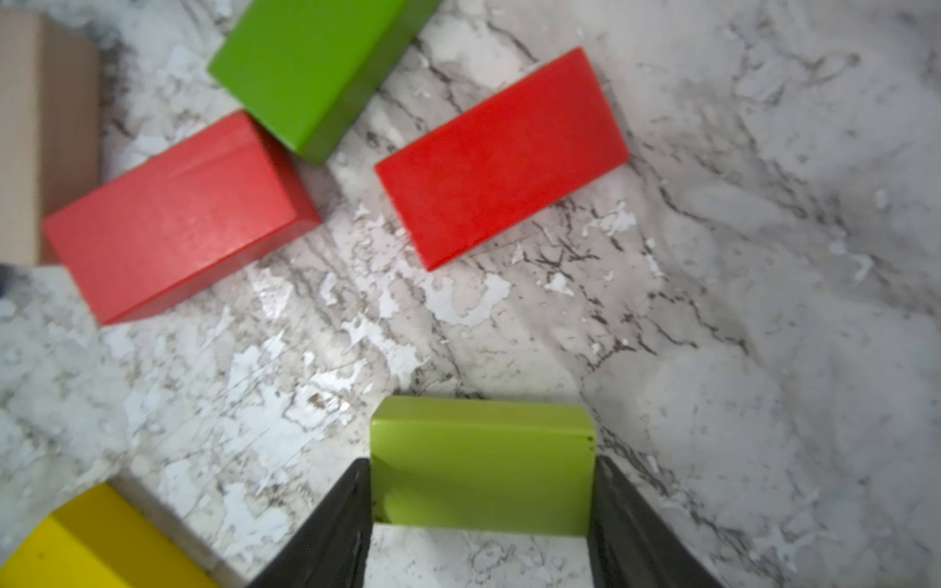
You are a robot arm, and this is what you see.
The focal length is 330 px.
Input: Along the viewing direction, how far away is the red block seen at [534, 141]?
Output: 8.5 cm
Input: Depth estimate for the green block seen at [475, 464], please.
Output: 8.8 cm
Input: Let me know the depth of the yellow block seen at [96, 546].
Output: 9.6 cm
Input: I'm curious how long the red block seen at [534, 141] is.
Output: 5.9 cm
